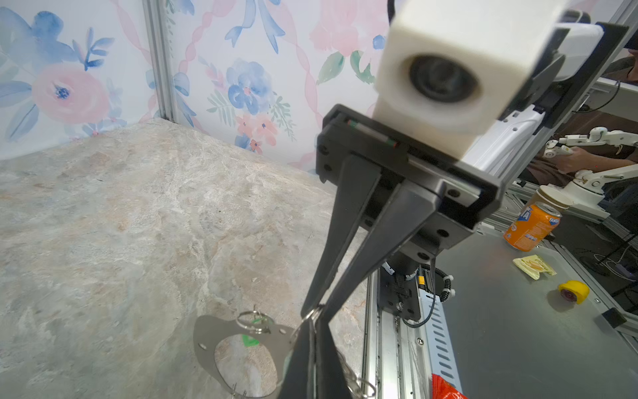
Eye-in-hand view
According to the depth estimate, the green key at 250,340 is 0.286 meters from the camera.
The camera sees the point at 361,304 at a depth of 0.365 meters.
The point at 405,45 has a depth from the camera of 0.068 meters.
